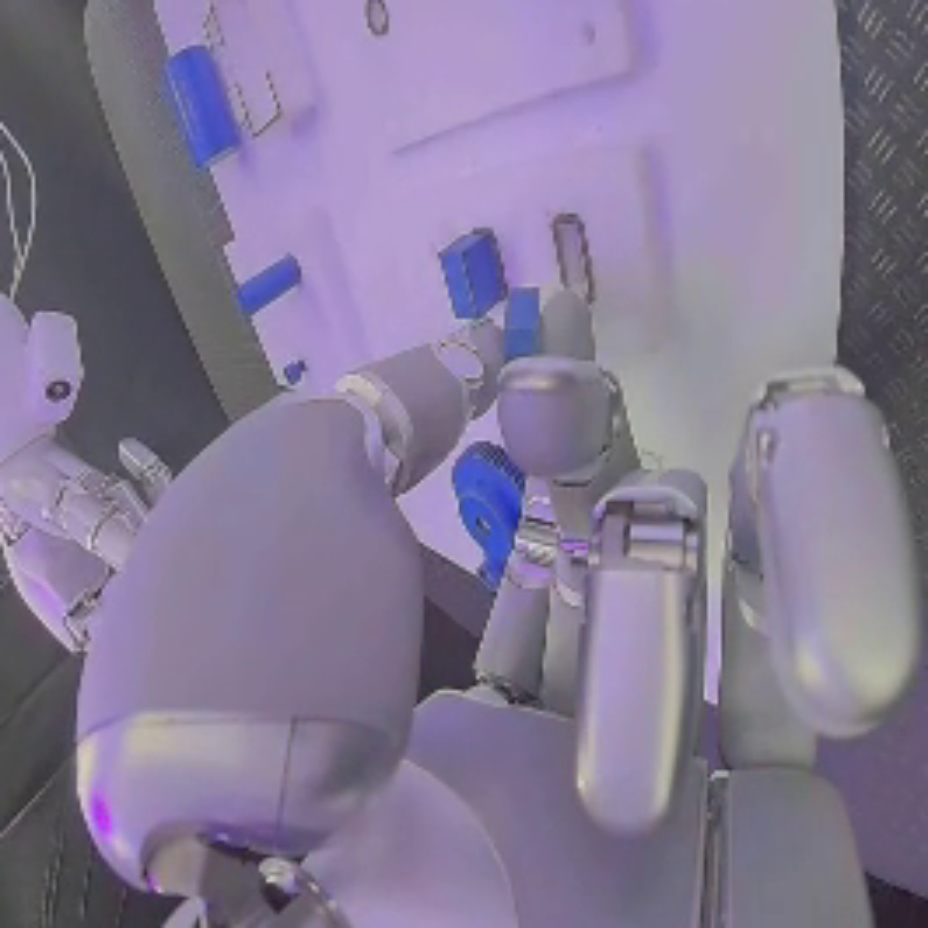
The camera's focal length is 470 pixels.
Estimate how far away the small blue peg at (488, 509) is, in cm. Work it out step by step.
Actual span ≈ 7.4 cm
Edge pixels: (488, 442), (488, 586)
Span in the image = 586 - 442 = 144 px
Distance = focal length · actual span / span in the image = 470 · 7.4 / 144 = 24.2 cm
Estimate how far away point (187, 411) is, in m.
1.096
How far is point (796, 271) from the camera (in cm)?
10.2
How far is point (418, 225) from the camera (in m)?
0.189
